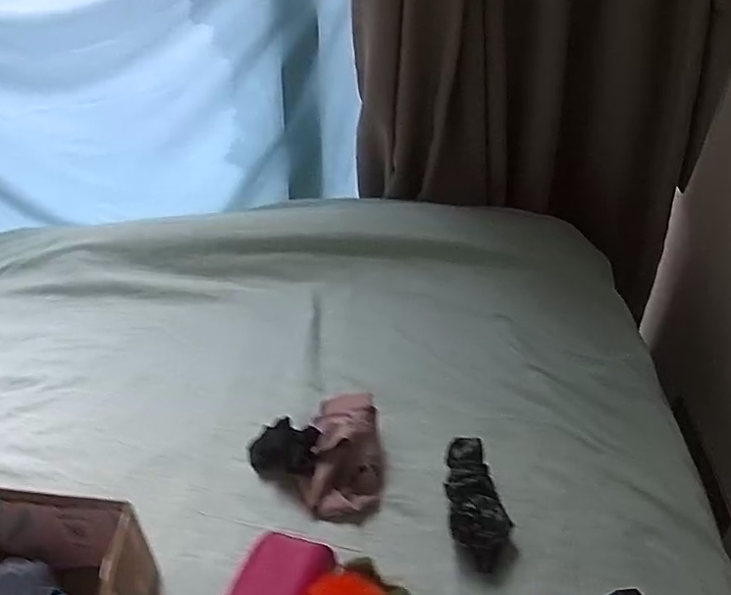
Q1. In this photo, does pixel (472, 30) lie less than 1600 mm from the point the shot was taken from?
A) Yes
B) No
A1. A

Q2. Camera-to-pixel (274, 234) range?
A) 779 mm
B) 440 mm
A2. A

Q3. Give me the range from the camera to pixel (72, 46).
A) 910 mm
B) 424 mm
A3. A

